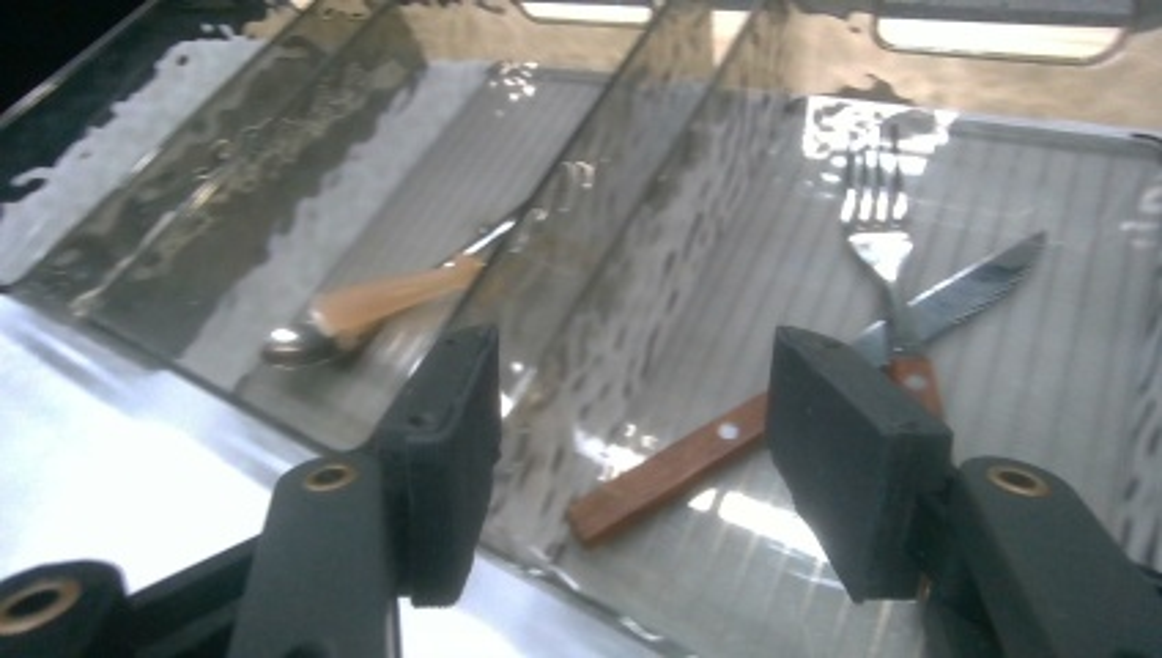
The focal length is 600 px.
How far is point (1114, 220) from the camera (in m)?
0.224
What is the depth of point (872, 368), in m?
0.084
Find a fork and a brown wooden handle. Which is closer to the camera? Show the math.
Fork: at (872, 212), depth ≈ 25.3 cm
Brown wooden handle: at (604, 514), depth ≈ 19.9 cm
Comparison: 19.9 < 25.3
Closer to the camera: brown wooden handle
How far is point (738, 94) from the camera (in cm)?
23.0
